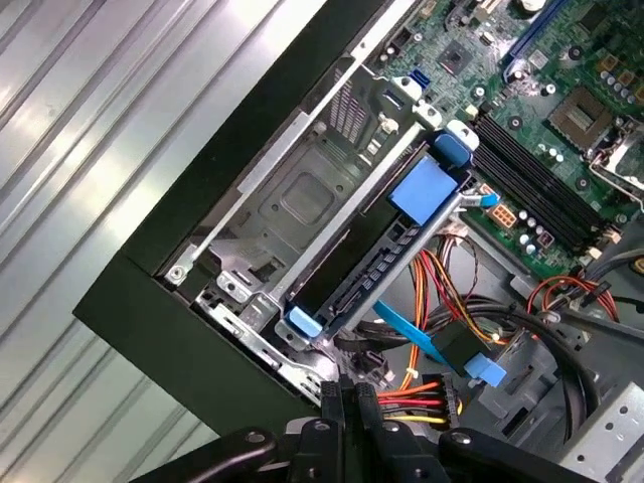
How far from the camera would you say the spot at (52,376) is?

The camera sees the spot at (52,376) at a depth of 34.7 cm.

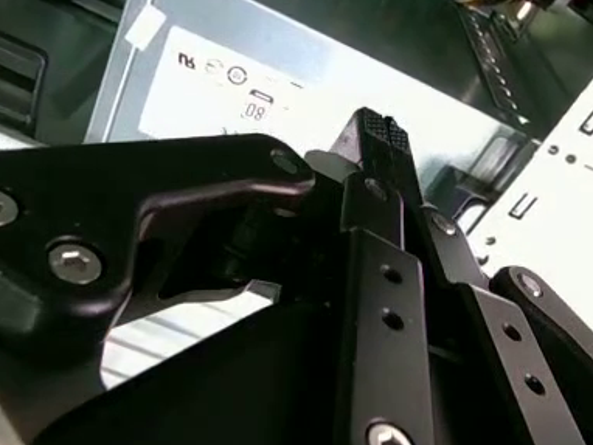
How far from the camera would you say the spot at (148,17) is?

The camera sees the spot at (148,17) at a depth of 19.5 cm.

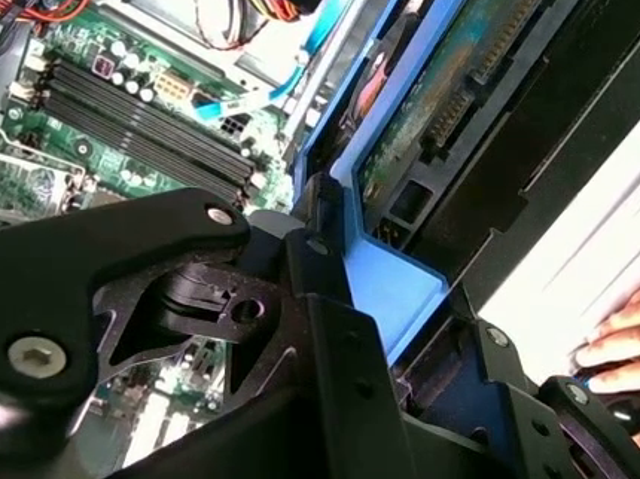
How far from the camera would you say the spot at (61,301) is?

The camera sees the spot at (61,301) at a depth of 7.5 cm.

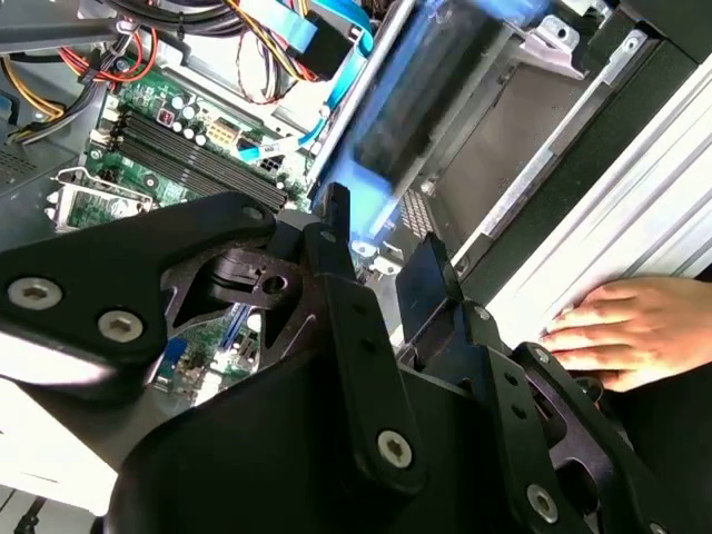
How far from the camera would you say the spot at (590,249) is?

The camera sees the spot at (590,249) at a depth of 39.6 cm.

